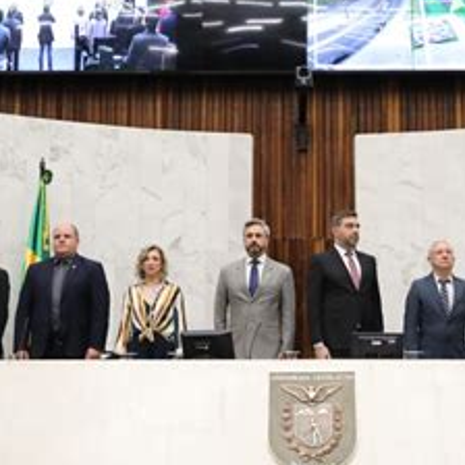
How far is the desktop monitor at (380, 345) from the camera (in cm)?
497.7
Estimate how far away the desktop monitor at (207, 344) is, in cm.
499.2
